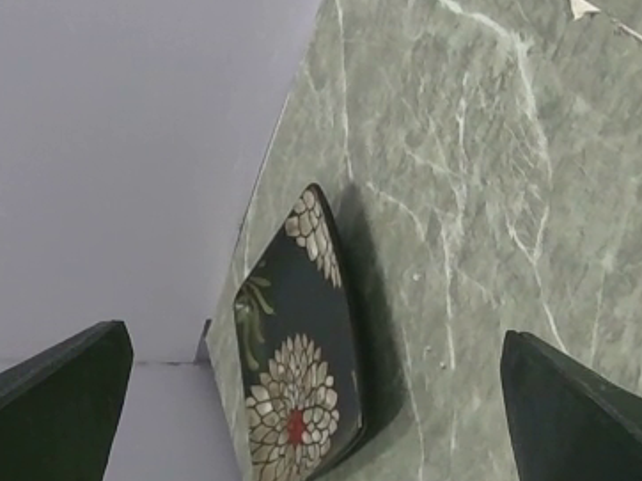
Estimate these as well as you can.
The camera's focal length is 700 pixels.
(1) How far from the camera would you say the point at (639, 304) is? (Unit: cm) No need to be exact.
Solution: 28 cm
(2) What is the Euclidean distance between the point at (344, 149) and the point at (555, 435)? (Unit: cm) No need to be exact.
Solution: 43 cm
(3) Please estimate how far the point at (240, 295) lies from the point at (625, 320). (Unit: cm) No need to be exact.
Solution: 39 cm
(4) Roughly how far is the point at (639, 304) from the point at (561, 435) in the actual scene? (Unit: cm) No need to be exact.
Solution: 19 cm
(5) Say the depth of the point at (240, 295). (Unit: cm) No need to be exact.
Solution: 62 cm
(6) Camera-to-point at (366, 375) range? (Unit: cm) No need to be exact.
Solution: 47 cm
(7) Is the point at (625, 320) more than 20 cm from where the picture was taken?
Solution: Yes
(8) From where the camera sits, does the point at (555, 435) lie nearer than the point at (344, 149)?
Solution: Yes
